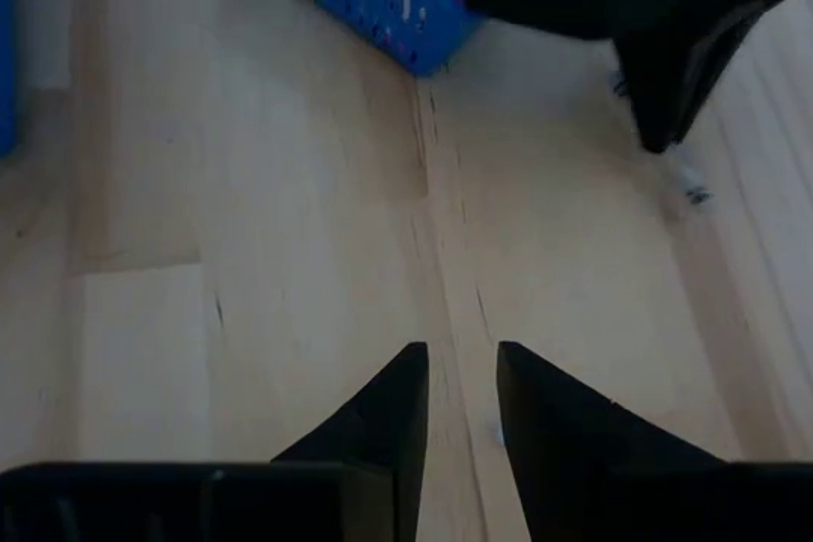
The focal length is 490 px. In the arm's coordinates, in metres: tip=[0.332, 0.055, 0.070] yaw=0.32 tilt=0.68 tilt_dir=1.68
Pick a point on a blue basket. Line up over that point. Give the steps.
Blue basket: pixel (419, 29)
Spot straight below the gripper: (410, 386)
Gap right in the image ≈ -0.002 m
Gap up in the image ≈ 0.143 m
Image right, in the arm's axes = (cos(yaw), sin(yaw)) = (cos(0.32), sin(0.32)) = (0.949, 0.315)
Image up, in the arm's axes = (-sin(yaw), cos(yaw)) = (-0.315, 0.949)
Move = gap right × image right + gap up × image up = -0.002 × (0.949, 0.315) + 0.143 × (-0.315, 0.949) = (-0.047, 0.135) m
Target = tip + move = (0.332, 0.055) + (-0.047, 0.135) = (0.285, 0.190) m
Length of the move = √((-0.047)² + 0.135²) = 0.143 m
Lined up before the move (within 0.02 m)? 0.143 ≥ 0.02, so no
